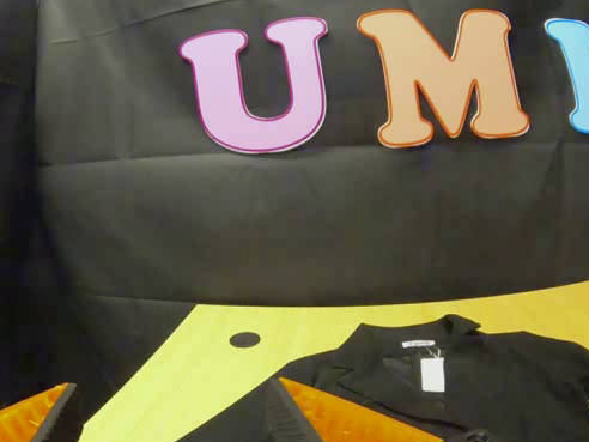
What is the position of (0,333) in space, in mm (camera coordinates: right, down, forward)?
(-531, 260, 527)

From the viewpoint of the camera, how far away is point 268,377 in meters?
0.455

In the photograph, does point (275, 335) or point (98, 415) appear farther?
point (275, 335)

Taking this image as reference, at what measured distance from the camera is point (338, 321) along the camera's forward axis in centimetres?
61.8

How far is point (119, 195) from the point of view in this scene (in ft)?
2.395

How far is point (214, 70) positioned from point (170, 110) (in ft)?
0.434

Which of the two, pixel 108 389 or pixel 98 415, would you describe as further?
pixel 108 389

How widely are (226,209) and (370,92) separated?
1.230 ft

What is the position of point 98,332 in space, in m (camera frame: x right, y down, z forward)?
(-0.447, 0.313, 0.780)

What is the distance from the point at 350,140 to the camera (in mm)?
688

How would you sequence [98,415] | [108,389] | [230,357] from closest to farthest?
1. [98,415]
2. [230,357]
3. [108,389]

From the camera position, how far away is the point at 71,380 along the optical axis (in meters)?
0.719

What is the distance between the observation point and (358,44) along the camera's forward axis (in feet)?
2.168

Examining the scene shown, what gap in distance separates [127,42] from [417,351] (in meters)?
0.873

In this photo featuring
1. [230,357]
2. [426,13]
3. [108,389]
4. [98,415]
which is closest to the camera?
[98,415]

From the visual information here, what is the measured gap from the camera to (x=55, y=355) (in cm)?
68.8

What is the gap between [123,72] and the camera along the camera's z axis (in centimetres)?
70.5

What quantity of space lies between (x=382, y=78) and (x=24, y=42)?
825 millimetres

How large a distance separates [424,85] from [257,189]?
15.73 inches

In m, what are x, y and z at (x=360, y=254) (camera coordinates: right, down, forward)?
(0.129, 0.071, 0.714)

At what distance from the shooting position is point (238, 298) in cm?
74.1

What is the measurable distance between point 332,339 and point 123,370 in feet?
1.848

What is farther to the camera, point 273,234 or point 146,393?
point 273,234
